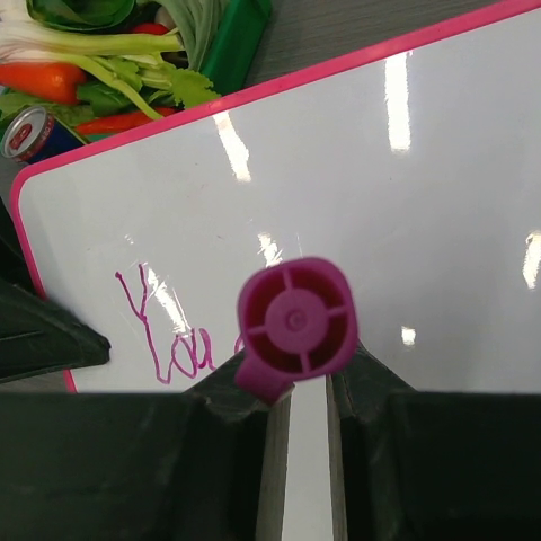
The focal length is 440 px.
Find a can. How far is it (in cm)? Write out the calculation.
Pixel: (36, 135)
Edges: (1, 146), (64, 124)
Span in pixels = √((64 - 1)² + (146 - 124)²) = 67 px
True span ≈ 5.7 cm
Distance = focal length · true span / span in pixels = 440 · 5.7 / 67 = 37.4 cm
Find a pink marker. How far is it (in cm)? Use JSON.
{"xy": [296, 310], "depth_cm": 6.1}
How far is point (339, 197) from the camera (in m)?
0.181
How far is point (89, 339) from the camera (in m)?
0.246
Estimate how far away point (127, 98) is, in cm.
45.3
